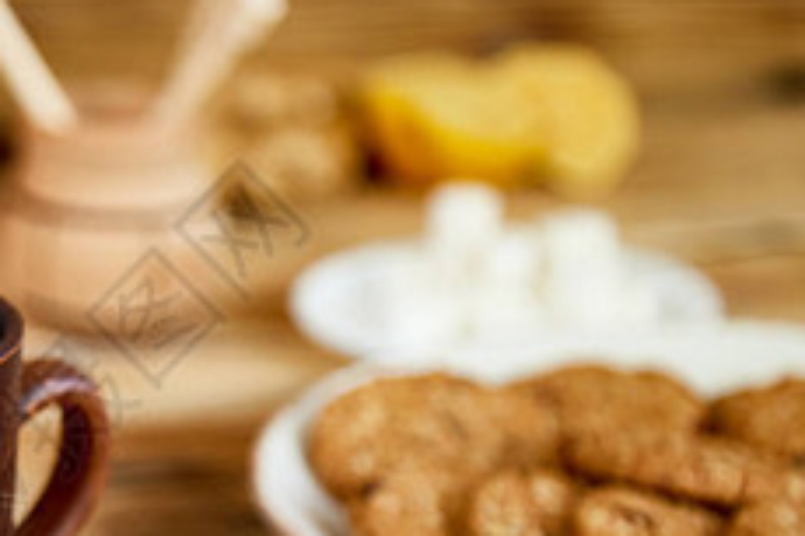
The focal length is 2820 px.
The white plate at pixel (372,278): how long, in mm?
127 millimetres
